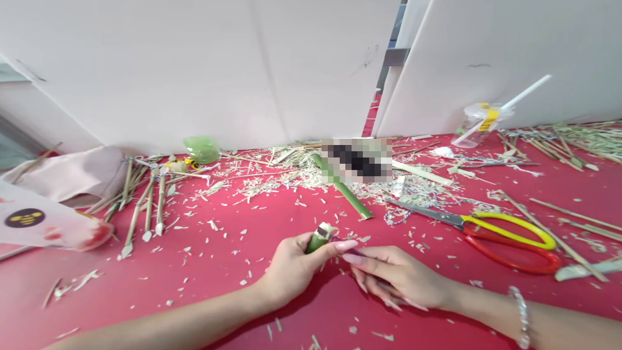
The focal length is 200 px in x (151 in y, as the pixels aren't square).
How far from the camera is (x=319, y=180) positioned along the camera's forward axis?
1.388 feet

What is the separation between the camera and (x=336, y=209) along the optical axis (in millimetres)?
356

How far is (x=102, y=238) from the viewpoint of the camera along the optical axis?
0.292m

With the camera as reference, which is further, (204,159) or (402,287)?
(204,159)

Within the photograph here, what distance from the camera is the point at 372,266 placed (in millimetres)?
214

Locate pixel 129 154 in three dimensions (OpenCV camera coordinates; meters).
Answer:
(-0.457, -0.067, 0.474)

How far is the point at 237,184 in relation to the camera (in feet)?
1.377

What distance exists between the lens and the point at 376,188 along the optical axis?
402 mm

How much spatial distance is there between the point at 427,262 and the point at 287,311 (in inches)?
7.84

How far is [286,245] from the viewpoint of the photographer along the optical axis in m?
0.231

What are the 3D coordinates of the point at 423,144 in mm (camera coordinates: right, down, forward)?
(315, -115, 565)

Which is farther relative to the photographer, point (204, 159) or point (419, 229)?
point (204, 159)

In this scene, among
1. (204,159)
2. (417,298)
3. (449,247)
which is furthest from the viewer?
(204,159)

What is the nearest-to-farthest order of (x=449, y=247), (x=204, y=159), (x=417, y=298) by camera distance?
1. (x=417, y=298)
2. (x=449, y=247)
3. (x=204, y=159)

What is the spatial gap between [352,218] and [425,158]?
0.306m

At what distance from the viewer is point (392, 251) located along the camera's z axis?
22.6 cm

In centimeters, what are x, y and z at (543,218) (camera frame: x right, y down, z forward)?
(38.8, 9.6, 34.2)

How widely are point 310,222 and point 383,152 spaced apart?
0.326 metres

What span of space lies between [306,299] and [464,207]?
327mm

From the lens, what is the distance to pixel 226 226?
325 millimetres

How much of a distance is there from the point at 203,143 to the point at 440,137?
2.176 ft

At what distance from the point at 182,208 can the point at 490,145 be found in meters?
0.778
